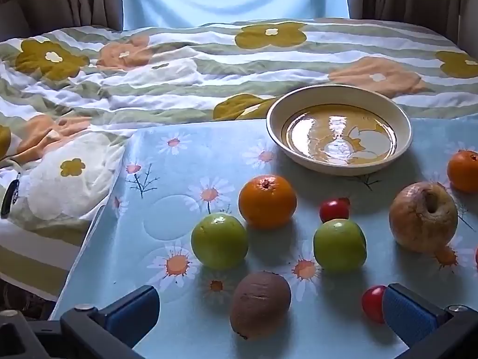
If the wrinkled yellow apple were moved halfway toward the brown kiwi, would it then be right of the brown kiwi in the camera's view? yes
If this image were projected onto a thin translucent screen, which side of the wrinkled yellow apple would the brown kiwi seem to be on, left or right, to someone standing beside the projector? left
